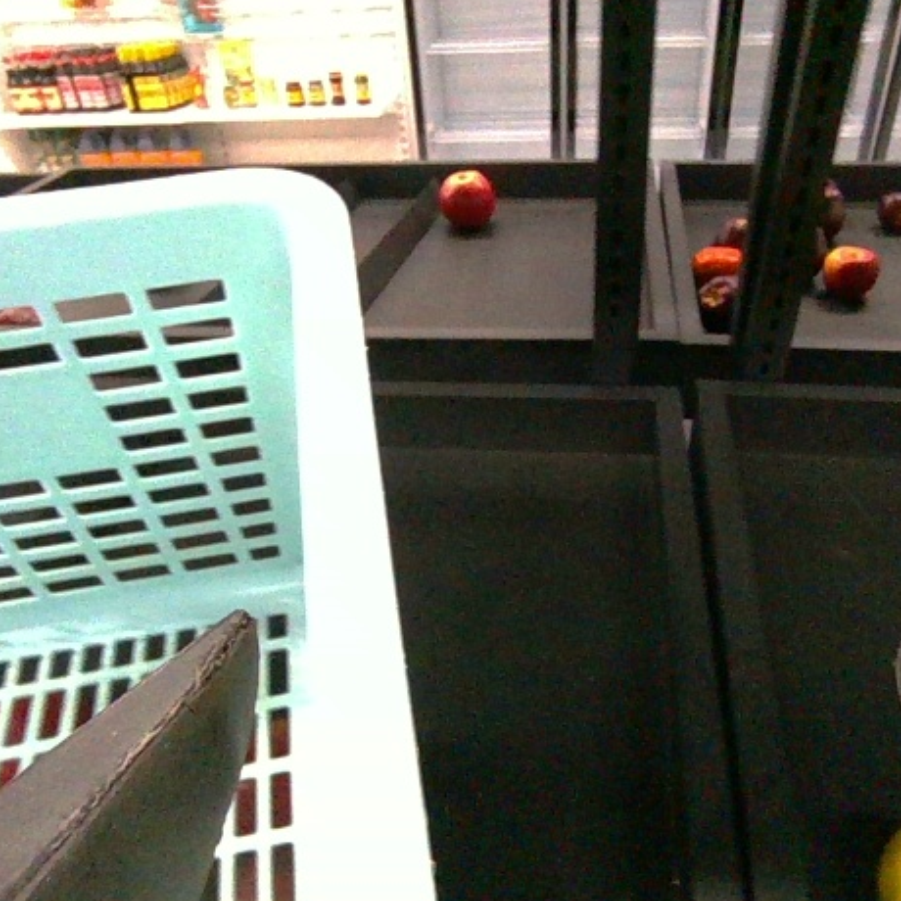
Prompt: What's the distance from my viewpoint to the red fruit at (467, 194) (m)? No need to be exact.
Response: 1.4 metres.

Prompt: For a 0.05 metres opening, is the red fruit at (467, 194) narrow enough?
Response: Nope.

